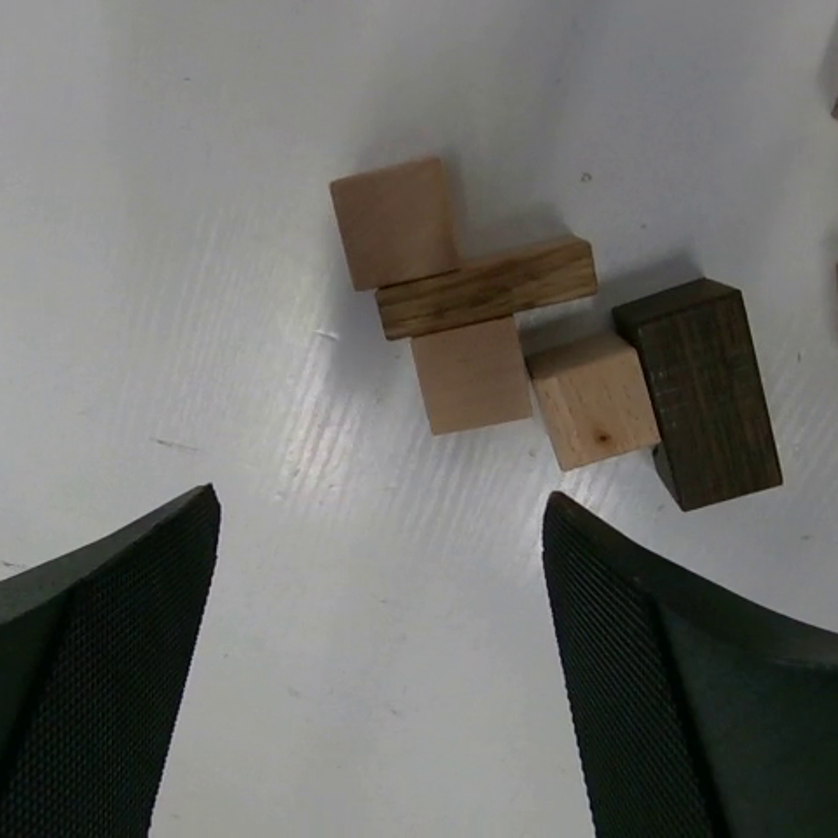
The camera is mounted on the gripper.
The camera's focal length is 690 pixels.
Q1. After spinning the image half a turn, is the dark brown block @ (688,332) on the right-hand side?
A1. No

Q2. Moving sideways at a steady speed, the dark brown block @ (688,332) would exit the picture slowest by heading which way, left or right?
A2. Left

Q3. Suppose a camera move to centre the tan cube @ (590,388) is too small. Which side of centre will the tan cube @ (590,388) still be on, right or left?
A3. Right

